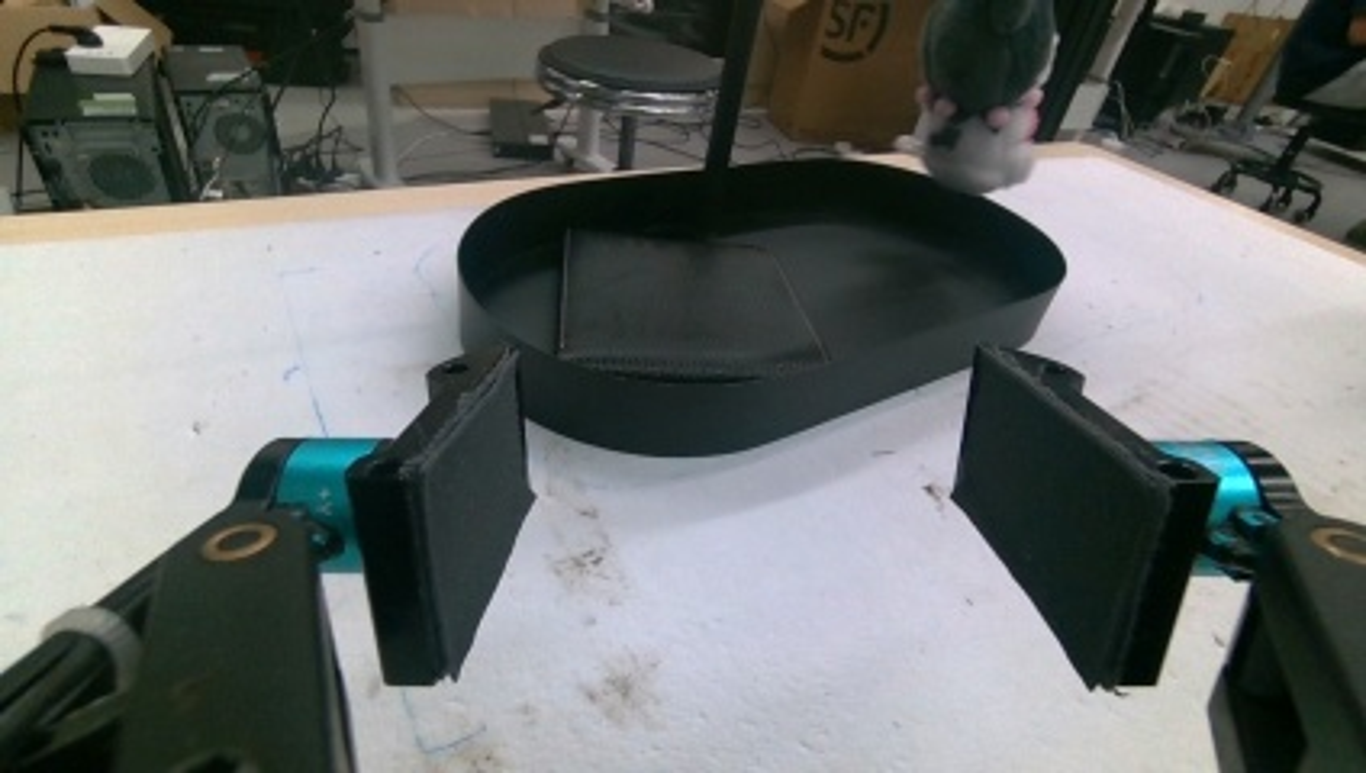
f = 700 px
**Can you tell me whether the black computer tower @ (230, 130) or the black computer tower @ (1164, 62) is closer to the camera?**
The black computer tower @ (230, 130).

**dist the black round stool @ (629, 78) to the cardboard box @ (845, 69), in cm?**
164.2 centimeters.

